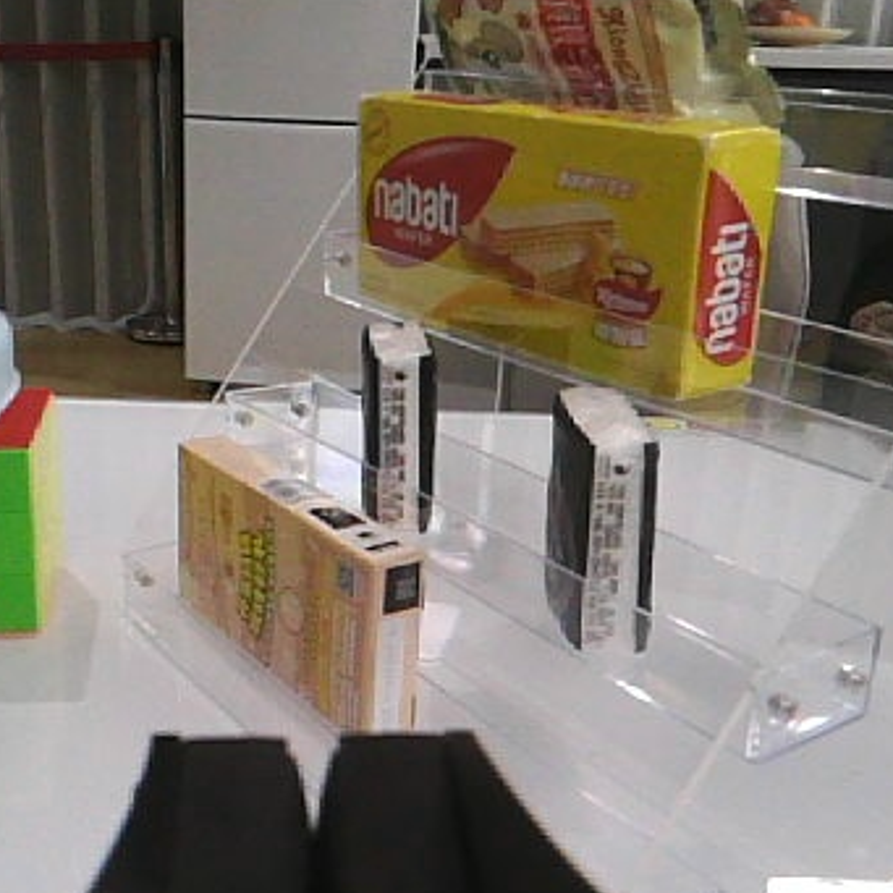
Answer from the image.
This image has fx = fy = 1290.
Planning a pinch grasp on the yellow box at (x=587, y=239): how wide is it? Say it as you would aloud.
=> nine centimetres
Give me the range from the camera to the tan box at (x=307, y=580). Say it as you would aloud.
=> fifty centimetres
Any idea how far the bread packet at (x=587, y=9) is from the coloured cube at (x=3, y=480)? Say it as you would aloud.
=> thirty centimetres
